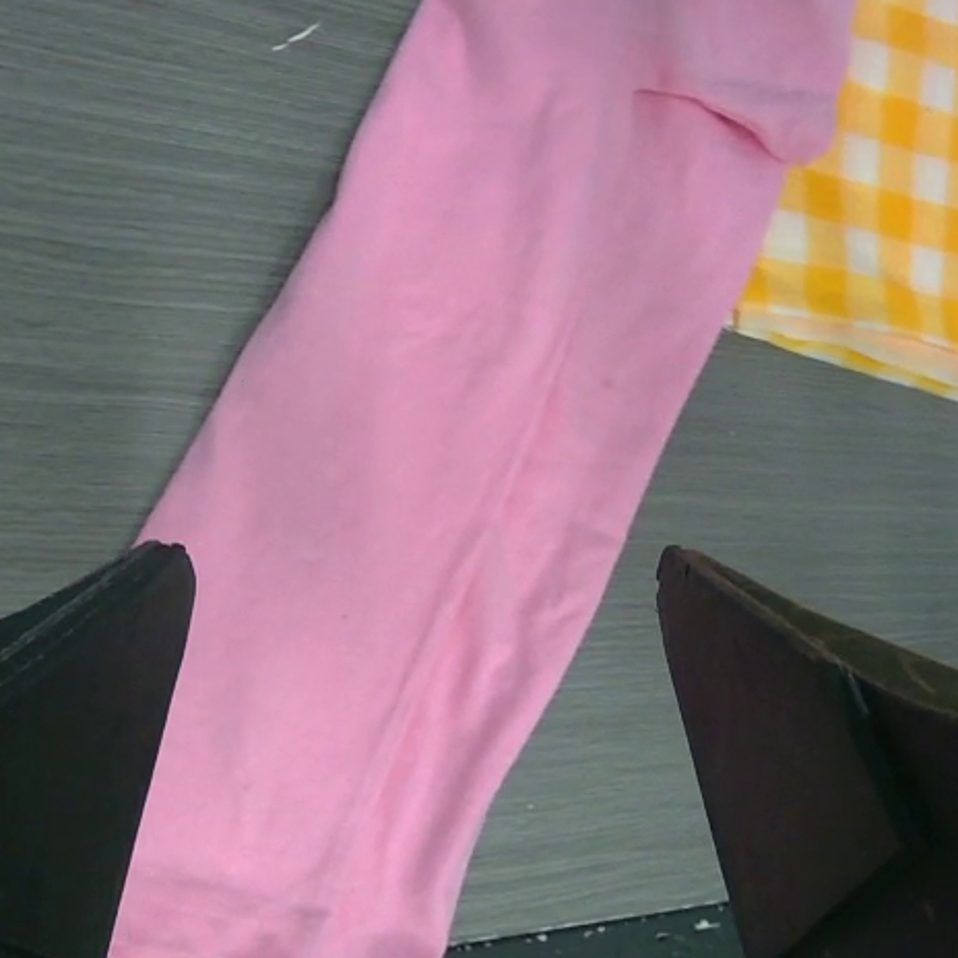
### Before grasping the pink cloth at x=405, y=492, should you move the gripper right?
no

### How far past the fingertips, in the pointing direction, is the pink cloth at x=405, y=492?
Estimated 12.3 cm.

